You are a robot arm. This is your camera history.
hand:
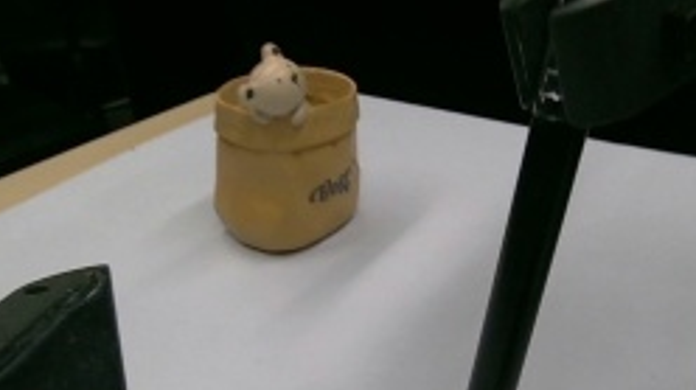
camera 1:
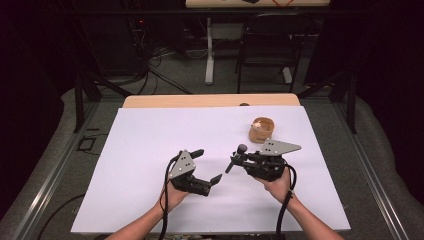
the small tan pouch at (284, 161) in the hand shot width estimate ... 0.074 m
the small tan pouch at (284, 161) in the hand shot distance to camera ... 0.305 m
